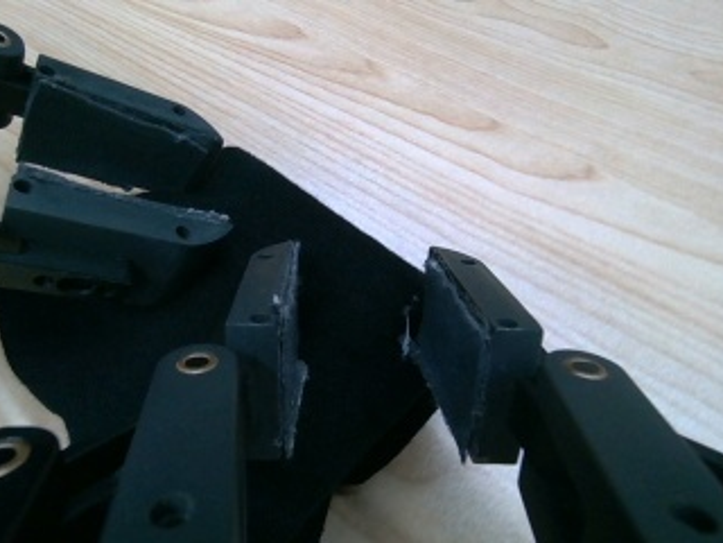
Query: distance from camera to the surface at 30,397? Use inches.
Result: Roughly 5in
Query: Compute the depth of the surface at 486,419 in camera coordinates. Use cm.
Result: Roughly 7cm
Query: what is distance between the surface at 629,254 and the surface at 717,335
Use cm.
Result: Roughly 3cm
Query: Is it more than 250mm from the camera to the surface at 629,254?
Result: No
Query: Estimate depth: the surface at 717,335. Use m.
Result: Roughly 0.13m
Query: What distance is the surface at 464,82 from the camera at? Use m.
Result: Roughly 0.18m
